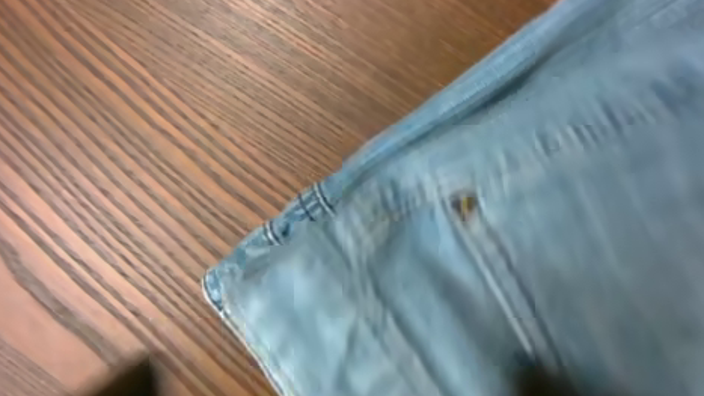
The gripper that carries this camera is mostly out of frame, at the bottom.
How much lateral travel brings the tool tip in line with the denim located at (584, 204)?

98 millimeters to the right

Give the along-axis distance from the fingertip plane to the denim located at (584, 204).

107 millimeters

